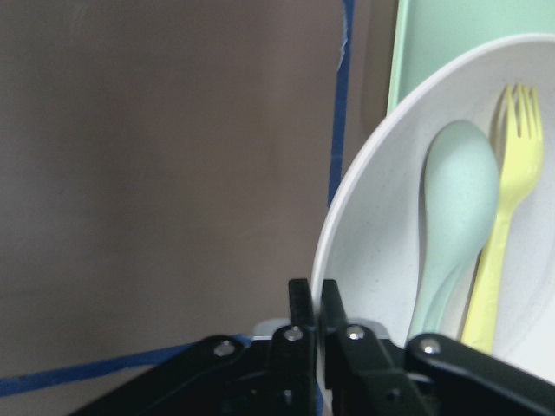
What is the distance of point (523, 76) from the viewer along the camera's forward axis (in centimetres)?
17.6

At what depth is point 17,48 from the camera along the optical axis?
0.631ft

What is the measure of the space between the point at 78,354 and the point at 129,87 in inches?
5.99

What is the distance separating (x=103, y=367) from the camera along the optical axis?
9.36 inches

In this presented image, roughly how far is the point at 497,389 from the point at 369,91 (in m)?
0.230

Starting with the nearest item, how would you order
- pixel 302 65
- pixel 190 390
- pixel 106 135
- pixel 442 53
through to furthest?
pixel 190 390, pixel 106 135, pixel 302 65, pixel 442 53

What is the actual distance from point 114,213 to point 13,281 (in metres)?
0.060

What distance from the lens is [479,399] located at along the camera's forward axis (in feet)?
0.298

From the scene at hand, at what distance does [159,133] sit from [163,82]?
0.028 m

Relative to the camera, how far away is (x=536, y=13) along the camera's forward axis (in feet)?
1.092

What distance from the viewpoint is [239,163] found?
25.2cm

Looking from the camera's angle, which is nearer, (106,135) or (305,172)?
(106,135)

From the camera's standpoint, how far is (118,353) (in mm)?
240

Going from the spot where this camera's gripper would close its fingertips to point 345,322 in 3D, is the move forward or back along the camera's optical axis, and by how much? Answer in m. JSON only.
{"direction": "back", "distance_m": 0.038}

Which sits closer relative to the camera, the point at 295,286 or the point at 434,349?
the point at 434,349

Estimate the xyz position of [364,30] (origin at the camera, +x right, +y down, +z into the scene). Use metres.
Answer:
(0.054, -0.119, 0.274)

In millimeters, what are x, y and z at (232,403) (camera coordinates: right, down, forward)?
(-13, 51, 105)

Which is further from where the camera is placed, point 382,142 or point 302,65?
point 302,65

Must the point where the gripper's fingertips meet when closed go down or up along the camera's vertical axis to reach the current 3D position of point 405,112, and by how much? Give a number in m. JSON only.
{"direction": "up", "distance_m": 0.074}

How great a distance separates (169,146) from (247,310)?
12.0 centimetres

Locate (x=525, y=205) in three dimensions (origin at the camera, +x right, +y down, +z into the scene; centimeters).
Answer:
(12.9, 0.0, 21.6)

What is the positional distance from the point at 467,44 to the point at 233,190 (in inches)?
8.54

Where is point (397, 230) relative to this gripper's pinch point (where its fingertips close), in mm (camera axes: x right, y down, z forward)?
(39, -28, 22)

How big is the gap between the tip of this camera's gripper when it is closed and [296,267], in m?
0.125

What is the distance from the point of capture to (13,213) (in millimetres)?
204

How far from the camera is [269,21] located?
244 mm

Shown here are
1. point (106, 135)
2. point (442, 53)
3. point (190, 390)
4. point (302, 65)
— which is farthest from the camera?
point (442, 53)
